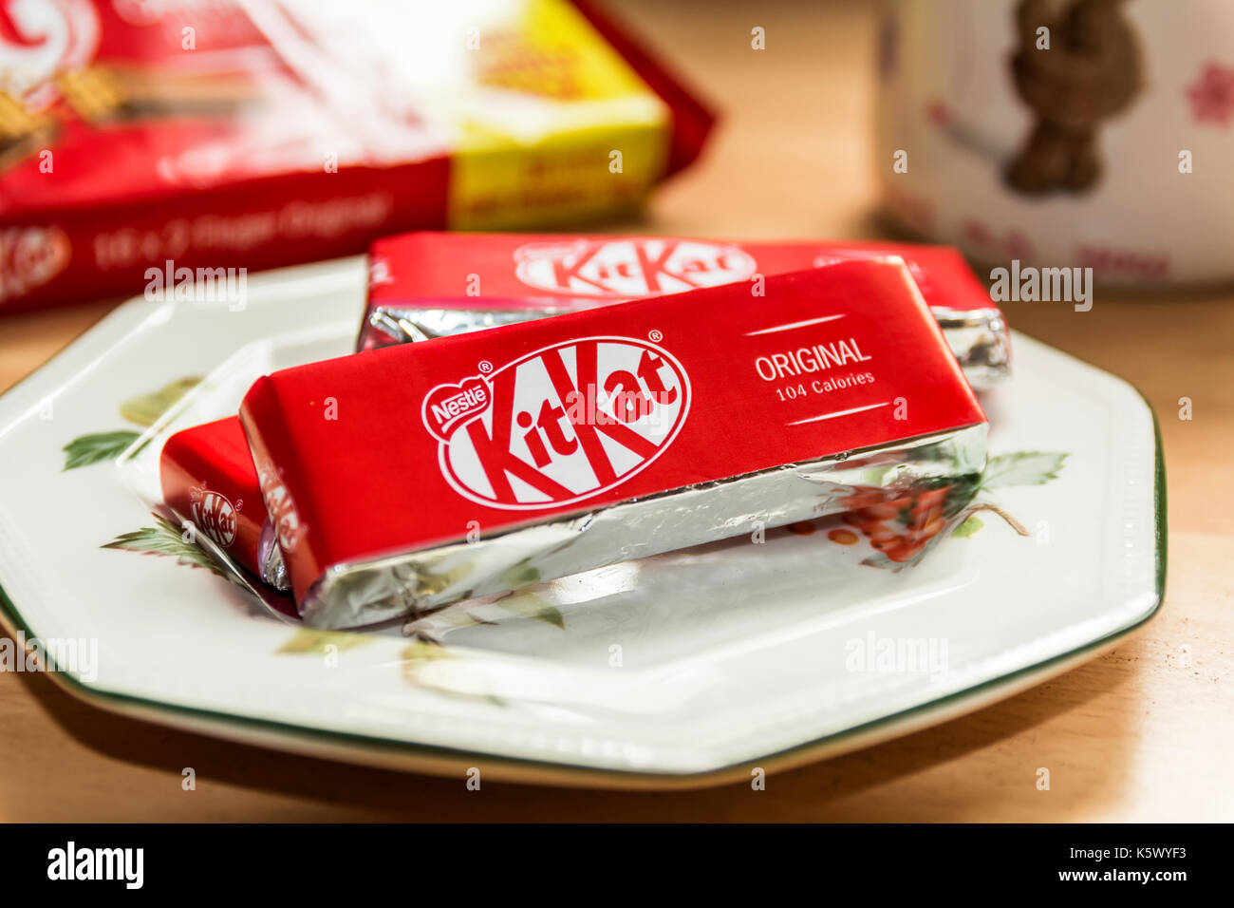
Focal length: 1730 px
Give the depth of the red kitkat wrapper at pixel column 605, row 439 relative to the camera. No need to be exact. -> 21 centimetres.
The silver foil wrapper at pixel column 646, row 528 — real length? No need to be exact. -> 9 centimetres.
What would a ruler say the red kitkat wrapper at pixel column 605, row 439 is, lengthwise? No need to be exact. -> 9 centimetres.
